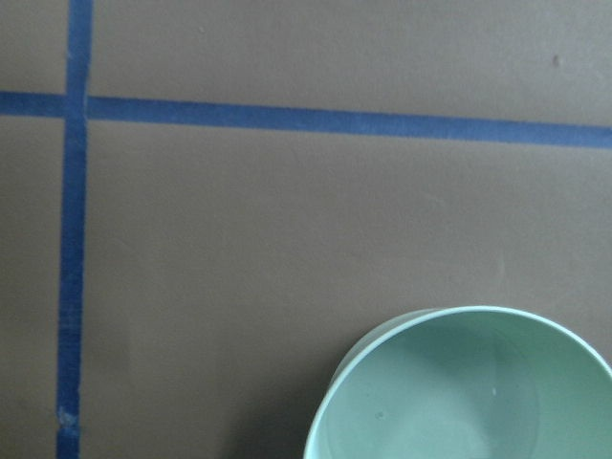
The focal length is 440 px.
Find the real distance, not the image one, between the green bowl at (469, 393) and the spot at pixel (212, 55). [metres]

About 0.184 metres.

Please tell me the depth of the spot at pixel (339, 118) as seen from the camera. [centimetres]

Around 19.3 centimetres.

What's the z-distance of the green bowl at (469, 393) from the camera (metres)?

0.197 metres.

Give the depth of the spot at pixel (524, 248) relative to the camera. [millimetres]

That's 200 millimetres.

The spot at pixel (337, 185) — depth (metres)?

It's roughly 0.194 metres from the lens.

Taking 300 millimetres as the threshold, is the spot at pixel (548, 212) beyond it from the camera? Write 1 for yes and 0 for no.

0

